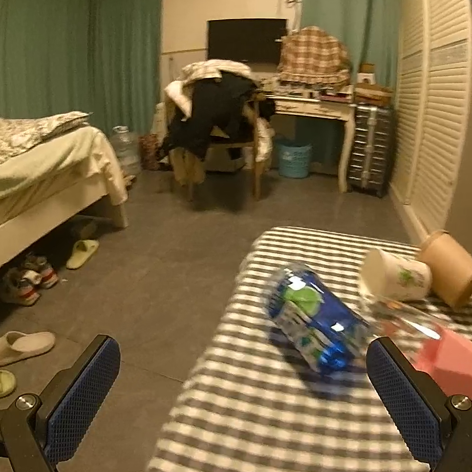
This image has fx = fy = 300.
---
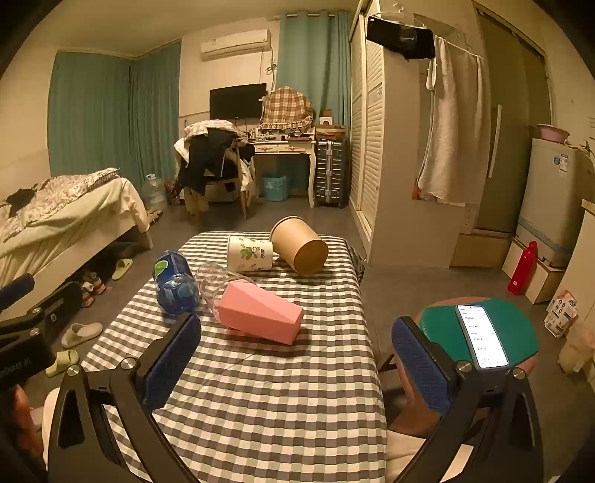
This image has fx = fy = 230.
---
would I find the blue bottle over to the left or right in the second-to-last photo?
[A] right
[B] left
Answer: A
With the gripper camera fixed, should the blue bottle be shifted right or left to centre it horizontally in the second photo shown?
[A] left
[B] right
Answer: B
